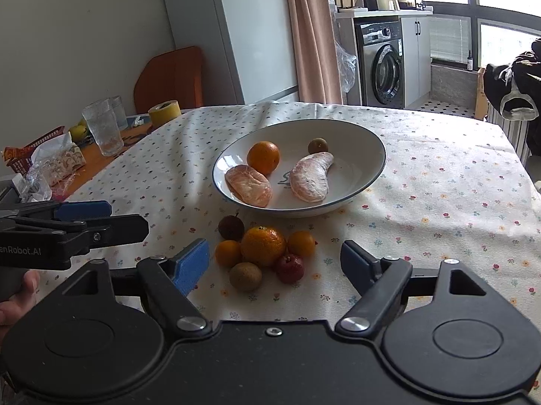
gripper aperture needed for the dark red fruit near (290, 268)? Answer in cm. 2.5 cm
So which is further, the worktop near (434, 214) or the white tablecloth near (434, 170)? the white tablecloth
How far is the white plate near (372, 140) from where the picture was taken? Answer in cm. 33.4 cm
